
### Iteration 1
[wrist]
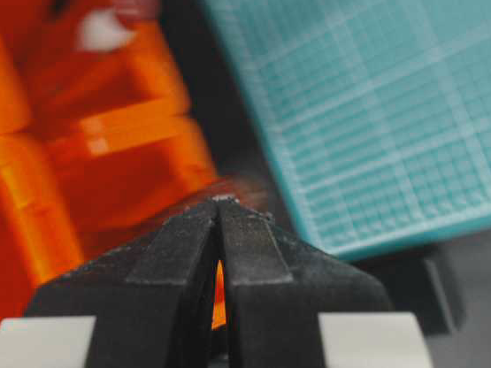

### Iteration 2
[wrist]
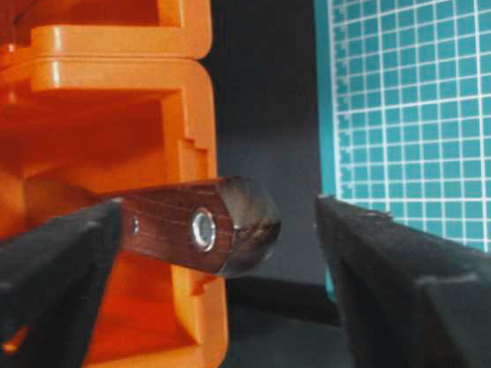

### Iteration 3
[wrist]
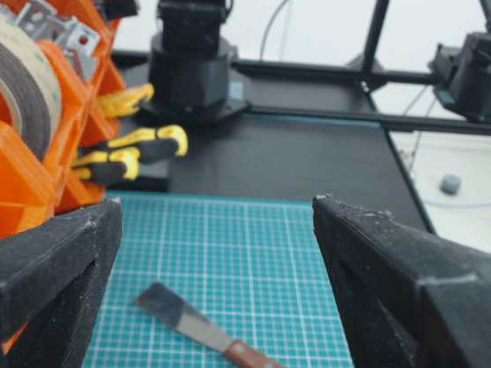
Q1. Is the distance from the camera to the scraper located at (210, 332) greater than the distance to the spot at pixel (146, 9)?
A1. no

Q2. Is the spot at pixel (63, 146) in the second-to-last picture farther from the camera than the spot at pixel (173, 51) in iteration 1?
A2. no

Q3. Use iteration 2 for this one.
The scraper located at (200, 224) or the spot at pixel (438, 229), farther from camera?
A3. the spot at pixel (438, 229)

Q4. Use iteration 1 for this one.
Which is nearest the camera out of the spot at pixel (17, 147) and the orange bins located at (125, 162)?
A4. the spot at pixel (17, 147)

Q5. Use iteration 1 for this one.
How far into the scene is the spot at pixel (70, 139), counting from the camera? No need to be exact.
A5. approximately 28cm

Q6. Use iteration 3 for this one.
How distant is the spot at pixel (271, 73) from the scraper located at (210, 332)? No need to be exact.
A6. approximately 62cm

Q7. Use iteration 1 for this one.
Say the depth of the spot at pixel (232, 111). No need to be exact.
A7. approximately 45cm

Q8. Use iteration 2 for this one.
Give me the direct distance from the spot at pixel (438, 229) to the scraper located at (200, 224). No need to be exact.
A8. approximately 17cm

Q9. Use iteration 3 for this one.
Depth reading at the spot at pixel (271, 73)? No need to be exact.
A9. approximately 105cm

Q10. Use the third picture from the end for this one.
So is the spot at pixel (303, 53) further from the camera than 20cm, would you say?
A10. yes

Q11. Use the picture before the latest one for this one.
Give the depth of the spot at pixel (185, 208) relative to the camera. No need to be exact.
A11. approximately 17cm

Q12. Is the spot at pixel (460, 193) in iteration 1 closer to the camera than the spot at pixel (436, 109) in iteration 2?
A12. no

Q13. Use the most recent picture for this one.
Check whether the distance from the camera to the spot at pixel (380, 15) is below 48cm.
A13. no

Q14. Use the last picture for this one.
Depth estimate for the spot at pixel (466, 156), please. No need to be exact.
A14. approximately 246cm

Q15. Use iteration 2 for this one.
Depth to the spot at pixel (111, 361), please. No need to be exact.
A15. approximately 18cm

